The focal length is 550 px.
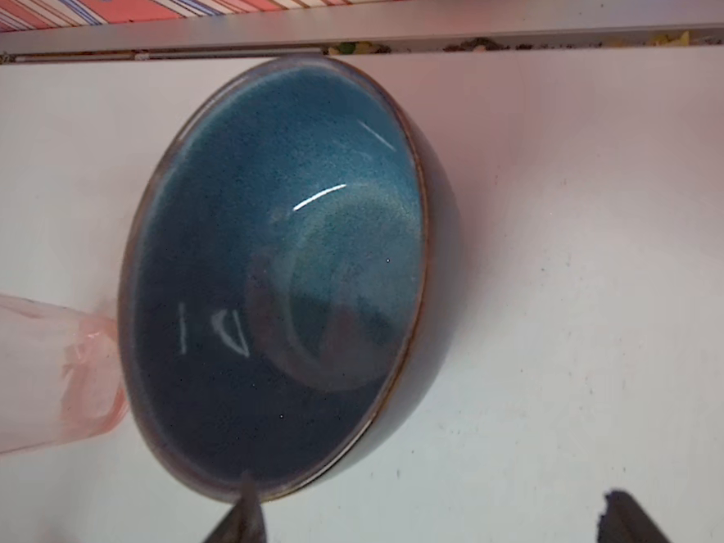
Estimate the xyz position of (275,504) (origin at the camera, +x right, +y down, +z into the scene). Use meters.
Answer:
(-0.036, 0.094, 0.262)

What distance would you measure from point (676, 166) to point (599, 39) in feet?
0.243

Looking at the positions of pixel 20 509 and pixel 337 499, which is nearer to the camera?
pixel 337 499

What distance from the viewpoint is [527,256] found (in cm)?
20.7

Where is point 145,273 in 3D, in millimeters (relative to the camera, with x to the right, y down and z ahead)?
(-85, -1, 236)

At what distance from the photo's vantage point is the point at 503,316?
0.210m

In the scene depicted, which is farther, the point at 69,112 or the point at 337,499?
the point at 69,112

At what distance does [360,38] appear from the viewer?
0.957 ft

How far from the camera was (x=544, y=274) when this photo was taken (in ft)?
0.663

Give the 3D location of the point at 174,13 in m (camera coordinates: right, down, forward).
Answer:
(-0.131, -0.173, 0.395)

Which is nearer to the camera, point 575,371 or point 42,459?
point 575,371

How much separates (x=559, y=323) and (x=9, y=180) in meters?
0.440

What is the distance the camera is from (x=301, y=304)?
0.259 meters

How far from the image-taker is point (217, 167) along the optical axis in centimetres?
23.6

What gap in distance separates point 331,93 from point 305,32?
13.7 centimetres

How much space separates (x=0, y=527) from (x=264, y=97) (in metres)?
0.316

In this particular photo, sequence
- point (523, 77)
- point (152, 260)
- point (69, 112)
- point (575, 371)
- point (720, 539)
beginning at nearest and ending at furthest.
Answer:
1. point (720, 539)
2. point (575, 371)
3. point (523, 77)
4. point (152, 260)
5. point (69, 112)

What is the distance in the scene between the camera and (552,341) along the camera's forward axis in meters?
0.197

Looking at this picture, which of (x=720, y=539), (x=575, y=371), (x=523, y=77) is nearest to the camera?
(x=720, y=539)

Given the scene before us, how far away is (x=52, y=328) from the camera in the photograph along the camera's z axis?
0.983 ft

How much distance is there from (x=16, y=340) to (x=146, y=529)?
0.354 feet

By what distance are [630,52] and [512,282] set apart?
95mm

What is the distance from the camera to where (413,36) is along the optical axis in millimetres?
269
